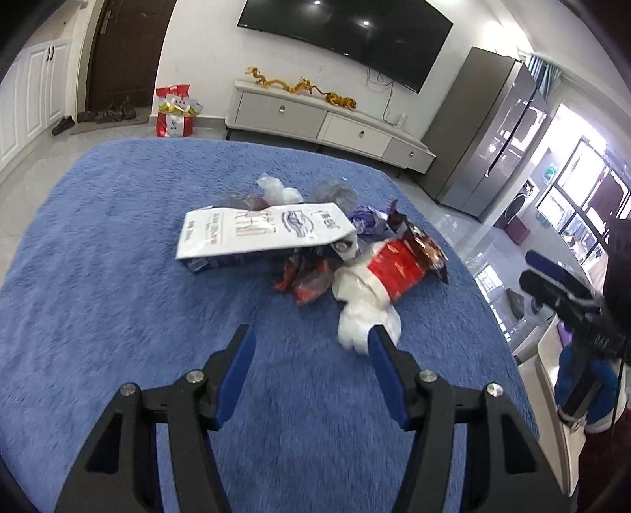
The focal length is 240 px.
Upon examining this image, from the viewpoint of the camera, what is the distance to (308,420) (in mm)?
134

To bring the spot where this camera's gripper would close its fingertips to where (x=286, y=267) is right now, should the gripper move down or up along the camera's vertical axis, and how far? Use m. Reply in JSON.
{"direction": "up", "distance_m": 0.033}

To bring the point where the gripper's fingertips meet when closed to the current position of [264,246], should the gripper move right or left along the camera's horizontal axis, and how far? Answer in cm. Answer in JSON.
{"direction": "left", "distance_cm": 3.2}

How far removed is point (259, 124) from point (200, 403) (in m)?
1.63

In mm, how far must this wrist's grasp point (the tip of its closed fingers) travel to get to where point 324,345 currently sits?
52

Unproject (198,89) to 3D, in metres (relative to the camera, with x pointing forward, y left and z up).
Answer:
(1.217, 0.785, 1.219)

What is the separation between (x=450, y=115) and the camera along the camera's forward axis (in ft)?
5.55

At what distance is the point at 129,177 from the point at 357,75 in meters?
1.92

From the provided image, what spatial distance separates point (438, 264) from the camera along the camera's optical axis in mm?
232

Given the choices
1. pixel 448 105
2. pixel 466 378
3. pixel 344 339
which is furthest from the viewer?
pixel 448 105

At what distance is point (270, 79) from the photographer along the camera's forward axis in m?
1.31

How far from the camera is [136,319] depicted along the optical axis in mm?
133

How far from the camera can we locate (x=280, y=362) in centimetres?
15.5

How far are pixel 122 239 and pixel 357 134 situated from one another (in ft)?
5.89

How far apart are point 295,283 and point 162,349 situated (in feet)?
0.35

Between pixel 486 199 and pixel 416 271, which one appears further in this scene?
pixel 486 199

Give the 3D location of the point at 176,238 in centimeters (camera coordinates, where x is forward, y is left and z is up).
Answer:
(19.0, 12.0, 2.4)

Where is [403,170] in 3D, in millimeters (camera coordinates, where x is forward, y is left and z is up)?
(2221, -936, 968)

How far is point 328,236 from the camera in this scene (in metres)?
0.17

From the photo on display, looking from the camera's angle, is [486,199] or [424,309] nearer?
[424,309]

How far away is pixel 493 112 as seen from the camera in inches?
50.44

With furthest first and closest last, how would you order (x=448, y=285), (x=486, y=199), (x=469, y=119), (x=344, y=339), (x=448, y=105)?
1. (x=486, y=199)
2. (x=448, y=105)
3. (x=469, y=119)
4. (x=448, y=285)
5. (x=344, y=339)

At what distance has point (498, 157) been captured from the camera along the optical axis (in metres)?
1.67

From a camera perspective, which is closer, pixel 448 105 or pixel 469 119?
pixel 469 119

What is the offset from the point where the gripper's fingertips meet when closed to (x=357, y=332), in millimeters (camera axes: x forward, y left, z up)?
(34, -33, -12)

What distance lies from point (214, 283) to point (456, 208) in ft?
8.38

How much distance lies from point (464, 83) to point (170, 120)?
249.6cm
